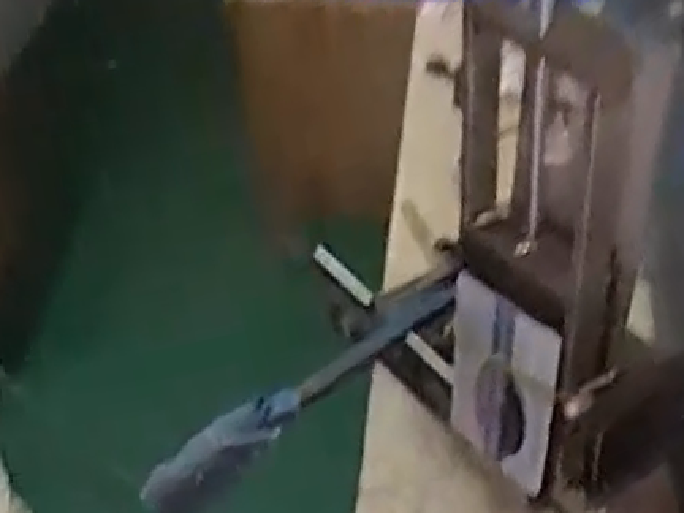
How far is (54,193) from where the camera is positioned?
1.403 m

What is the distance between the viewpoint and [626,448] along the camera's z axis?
1.444 feet

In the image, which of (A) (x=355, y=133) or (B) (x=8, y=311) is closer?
(B) (x=8, y=311)

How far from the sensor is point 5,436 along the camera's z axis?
1.587m

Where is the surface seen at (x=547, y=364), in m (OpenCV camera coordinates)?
(0.077, 0.041, 0.393)

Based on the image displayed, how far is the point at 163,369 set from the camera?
1591mm

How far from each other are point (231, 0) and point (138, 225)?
0.366 metres

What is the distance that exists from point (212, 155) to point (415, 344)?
0.980m

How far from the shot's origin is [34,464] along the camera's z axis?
1.638m

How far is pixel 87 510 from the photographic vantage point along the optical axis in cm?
170.4

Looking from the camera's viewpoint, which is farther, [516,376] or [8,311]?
[8,311]

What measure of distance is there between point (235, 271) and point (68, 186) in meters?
0.263

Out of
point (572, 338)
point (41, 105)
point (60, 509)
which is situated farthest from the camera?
point (60, 509)

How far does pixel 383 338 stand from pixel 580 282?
15.4 centimetres

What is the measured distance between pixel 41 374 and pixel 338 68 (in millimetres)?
633

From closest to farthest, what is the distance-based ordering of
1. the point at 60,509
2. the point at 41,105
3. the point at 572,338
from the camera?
the point at 572,338 → the point at 41,105 → the point at 60,509

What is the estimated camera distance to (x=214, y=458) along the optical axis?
453 mm

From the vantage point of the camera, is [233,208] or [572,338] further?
[233,208]

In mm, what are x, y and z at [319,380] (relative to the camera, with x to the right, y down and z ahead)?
(-10, 55, 474)

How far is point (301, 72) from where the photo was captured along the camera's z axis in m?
1.695

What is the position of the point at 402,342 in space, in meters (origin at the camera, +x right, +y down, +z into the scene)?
(0.030, 0.042, 0.515)

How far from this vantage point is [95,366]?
1581mm

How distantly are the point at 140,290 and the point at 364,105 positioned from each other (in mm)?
480
